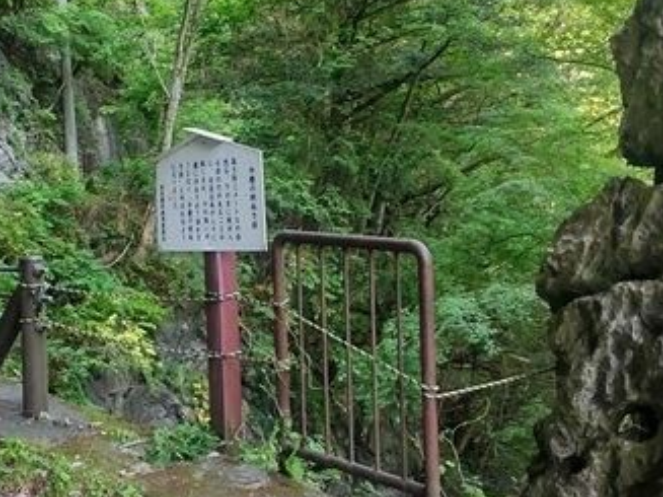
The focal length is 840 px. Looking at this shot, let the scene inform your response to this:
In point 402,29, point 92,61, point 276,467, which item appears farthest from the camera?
point 92,61

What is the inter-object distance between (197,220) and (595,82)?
6856 mm

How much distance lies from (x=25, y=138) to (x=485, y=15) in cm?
1130

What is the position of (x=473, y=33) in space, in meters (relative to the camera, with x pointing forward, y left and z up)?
(8.33, -1.39, 2.14)

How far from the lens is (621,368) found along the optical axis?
3797 millimetres

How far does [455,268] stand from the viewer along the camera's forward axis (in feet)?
27.0

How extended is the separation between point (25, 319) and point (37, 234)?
5.50 m

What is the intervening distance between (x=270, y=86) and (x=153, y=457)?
6257 mm

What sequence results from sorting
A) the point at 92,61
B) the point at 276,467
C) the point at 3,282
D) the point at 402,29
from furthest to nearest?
the point at 92,61, the point at 402,29, the point at 3,282, the point at 276,467

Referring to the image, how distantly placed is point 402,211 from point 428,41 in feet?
7.26

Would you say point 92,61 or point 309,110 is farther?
point 92,61

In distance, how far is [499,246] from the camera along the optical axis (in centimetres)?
787

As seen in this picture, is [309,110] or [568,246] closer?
[568,246]

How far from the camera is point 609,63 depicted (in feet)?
27.9

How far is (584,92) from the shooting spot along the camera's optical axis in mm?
9331

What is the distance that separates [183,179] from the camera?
3.77 m

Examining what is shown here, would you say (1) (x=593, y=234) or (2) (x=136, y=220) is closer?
(1) (x=593, y=234)

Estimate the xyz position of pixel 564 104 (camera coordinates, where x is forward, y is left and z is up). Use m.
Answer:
(8.61, -2.33, 1.46)

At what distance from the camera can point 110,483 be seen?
3.51 metres

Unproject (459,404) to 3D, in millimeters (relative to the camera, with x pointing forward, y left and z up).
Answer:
(8689, -1268, -1564)

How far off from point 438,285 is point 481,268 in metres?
0.43

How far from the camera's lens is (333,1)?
9.41m

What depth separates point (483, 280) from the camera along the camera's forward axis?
320 inches
